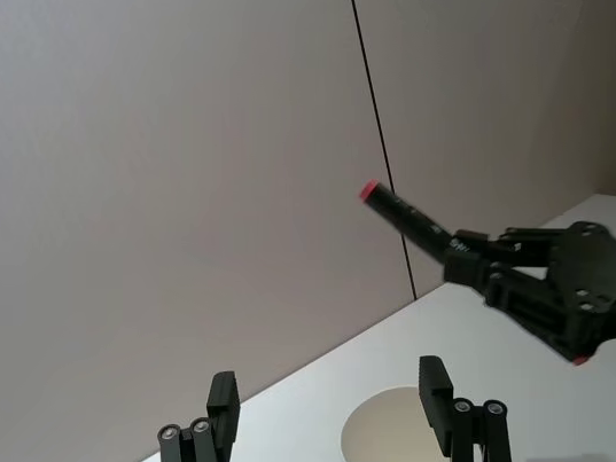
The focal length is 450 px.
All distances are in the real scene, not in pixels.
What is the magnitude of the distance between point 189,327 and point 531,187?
56.4 cm

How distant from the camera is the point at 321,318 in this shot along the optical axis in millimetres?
560

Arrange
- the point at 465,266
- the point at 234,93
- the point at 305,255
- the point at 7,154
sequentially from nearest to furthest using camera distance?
the point at 465,266 → the point at 7,154 → the point at 234,93 → the point at 305,255

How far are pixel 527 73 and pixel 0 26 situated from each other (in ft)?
2.117

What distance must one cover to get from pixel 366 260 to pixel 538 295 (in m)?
0.398

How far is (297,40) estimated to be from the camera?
47.5 cm

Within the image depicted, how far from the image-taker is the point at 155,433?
478 mm

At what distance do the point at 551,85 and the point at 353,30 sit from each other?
14.65 inches

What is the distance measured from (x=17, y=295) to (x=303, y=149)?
308mm

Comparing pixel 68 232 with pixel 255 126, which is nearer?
pixel 68 232

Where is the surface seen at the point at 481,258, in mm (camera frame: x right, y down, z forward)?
(79, 12, 205)

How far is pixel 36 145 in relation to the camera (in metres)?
0.375

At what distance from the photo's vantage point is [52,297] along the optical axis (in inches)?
15.88

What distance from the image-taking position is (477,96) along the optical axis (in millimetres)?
619

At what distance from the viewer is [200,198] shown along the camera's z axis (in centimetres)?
45.5

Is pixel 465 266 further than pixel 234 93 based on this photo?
No

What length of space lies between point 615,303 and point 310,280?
39.1 cm

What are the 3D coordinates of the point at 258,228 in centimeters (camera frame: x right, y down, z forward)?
(-5.4, -0.3, 49.4)

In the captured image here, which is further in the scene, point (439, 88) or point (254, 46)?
point (439, 88)

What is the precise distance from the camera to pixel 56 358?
41.5 cm

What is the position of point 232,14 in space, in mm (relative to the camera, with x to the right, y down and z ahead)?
(-73, -211, 435)

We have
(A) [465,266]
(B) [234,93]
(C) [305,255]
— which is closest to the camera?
(A) [465,266]

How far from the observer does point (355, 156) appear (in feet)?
1.770
